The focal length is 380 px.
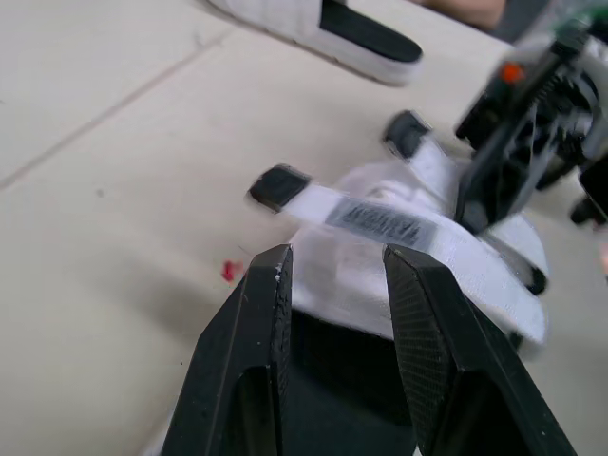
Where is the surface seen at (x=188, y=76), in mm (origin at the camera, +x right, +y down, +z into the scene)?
(-96, -125, 305)

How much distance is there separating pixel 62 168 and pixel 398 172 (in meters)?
0.19

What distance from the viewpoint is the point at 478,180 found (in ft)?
0.51

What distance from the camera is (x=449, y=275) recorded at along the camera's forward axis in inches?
2.95

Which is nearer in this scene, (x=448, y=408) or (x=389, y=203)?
(x=448, y=408)

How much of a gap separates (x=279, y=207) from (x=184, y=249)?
0.08 metres

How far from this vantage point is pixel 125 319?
0.554 ft

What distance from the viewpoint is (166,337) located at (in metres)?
0.17

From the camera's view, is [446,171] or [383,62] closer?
[446,171]

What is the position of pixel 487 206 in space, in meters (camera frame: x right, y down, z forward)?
(0.076, -0.009, 0.155)

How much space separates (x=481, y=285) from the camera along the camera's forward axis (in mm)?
131

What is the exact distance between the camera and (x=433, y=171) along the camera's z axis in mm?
160

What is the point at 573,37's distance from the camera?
0.16 m

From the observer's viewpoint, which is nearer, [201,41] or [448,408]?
[448,408]

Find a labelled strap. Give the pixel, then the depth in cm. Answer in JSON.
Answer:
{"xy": [380, 223], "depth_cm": 13.9}

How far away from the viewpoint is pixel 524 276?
0.16 m

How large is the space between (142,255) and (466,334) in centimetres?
17.0

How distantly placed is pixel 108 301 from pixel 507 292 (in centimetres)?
17.0
